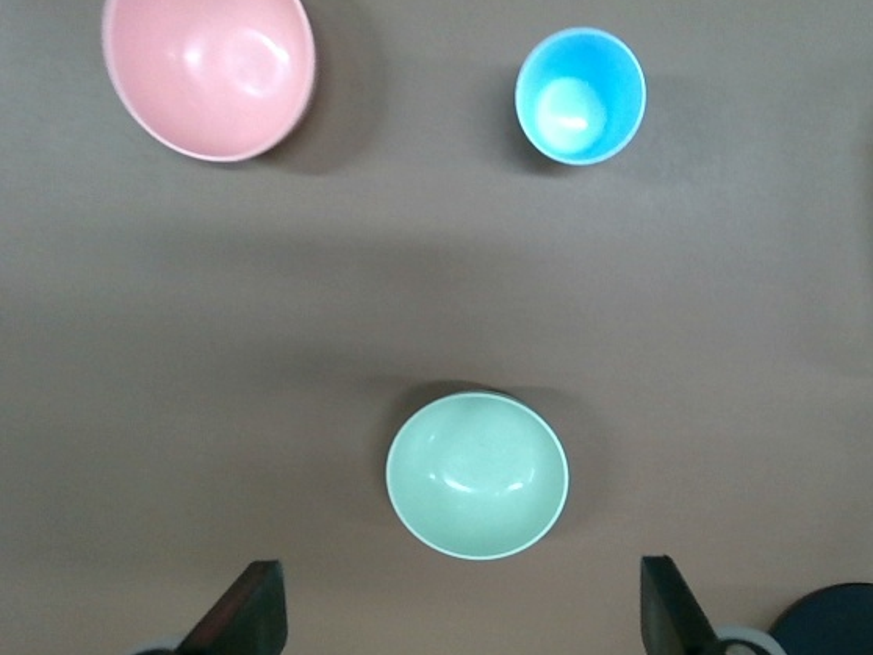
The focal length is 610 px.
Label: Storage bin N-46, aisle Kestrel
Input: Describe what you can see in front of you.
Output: A pink bowl, a blue cup and a mint-green bowl sit apart on a plain grey-brown surface. The pink bowl is at the upper left, the cup is at the upper right, and the mint-green bowl is lower down near the middle. Two dark gripper fingers show at the bottom edge, with a dark rounded object in the bottom right corner.
Input: How far does the green bowl at (x=479, y=476) lie from the point of view of this shot? [meters]
Output: 0.500
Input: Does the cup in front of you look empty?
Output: Yes, it looks empty.
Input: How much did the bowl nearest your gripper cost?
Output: I can't tell what that bowl cost from a photo.
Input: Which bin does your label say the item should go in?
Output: The label says it should go in bin N-46.
Input: Width of the green bowl at (x=479, y=476) greater than 0.06 m? Write 1 for yes and 0 for no.
Output: 1
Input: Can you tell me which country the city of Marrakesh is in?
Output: Marrakesh is in Morocco.
